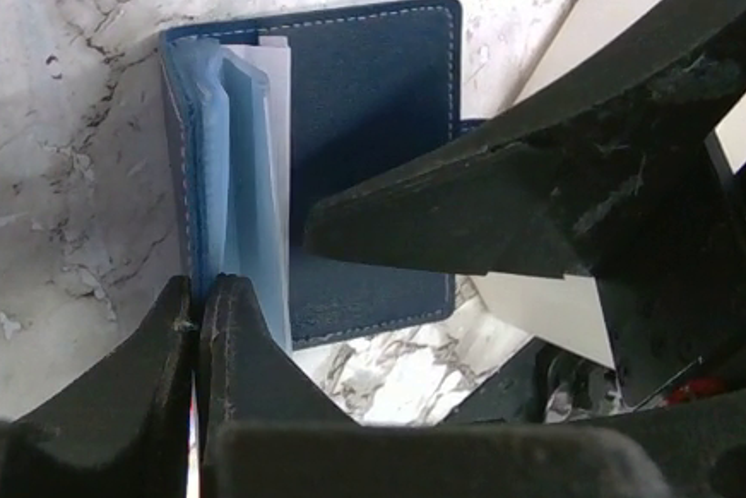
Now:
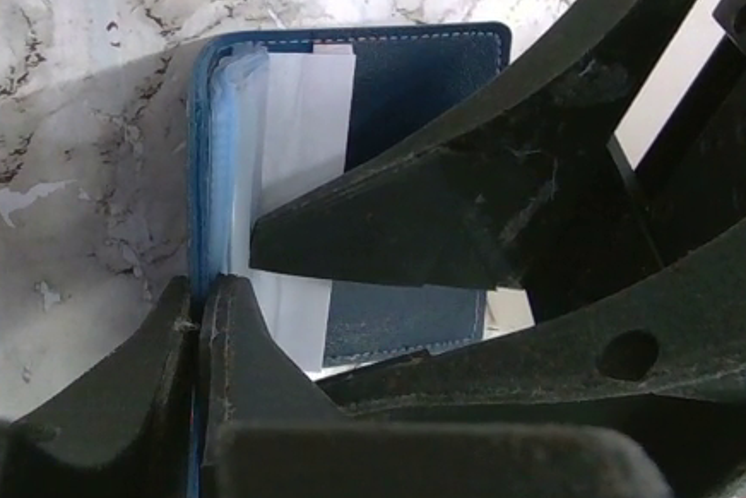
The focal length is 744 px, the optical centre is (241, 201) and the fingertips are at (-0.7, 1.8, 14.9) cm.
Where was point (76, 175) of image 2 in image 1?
[26, 207]
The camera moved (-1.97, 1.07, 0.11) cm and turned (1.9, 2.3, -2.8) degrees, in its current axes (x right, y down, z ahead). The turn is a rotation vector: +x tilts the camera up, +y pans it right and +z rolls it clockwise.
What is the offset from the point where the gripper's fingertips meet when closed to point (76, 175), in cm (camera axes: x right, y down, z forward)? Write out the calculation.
Same point in image 1: (26, 207)
Lens distortion: small
Corrected for the turn = (26, 207) rotated by (-1.9, -2.3, 2.8) degrees = (-8, 221)
Disparity in x = -8 - 76 = -84 px
Pixels from centre = -8 - 241 = -249 px
Depth = (focal length · move right - pixels from centre · move ahead) / disparity = (744 · (-1.97) - (-249) · 0.11) / (-84) = (-1465.68 - (-27.39)) / (-84) = -1438.29 / (-84) = 17.1 cm
Right of the camera = (x - centre x) · depth / focal length = (76 - 241) · 17.1 / 744 = -3.8 cm
Down from the camera = (y - centre y) · depth / focal length = (175 - 201) · 17.1 / 744 = -0.6 cm
Offset = (right, down, depth) - fingertips = (-3.8, -0.6, 17.1) - (-0.7, 1.8, 14.9) = (-3.1, -2.4, 2.2) cm
Between the fingers? no
